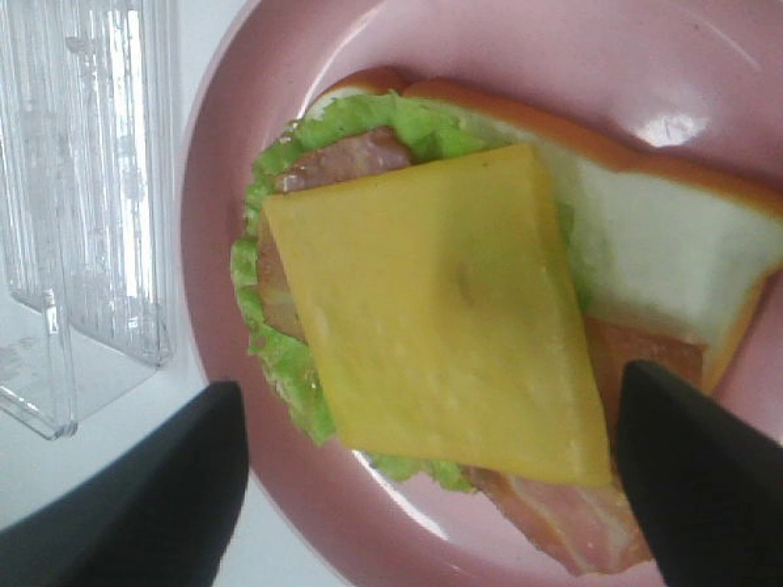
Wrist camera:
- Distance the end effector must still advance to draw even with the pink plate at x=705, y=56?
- 0.043m.
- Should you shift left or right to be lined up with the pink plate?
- Right.
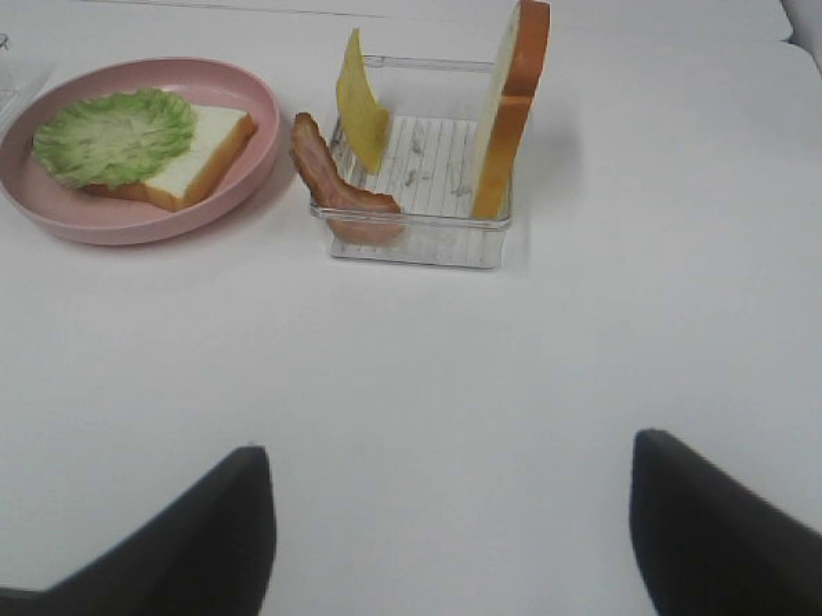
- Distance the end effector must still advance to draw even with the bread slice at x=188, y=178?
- 0.396m.
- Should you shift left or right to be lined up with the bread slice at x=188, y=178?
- Left.
